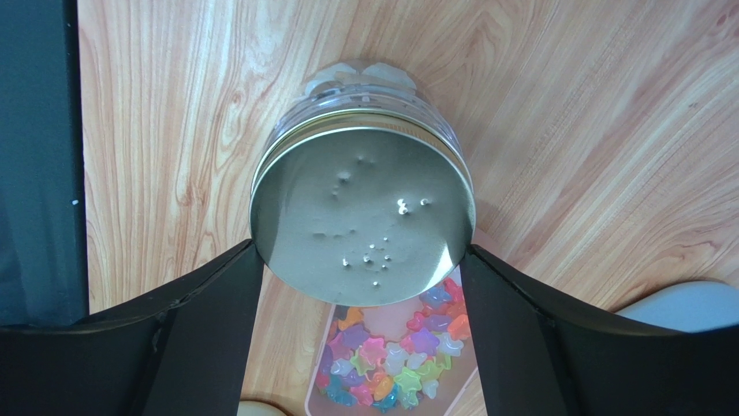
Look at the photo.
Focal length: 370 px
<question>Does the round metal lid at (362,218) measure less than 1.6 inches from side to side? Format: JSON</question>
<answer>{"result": false}</answer>
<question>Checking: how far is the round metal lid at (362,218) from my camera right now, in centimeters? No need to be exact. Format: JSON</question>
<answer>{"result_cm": 13}</answer>
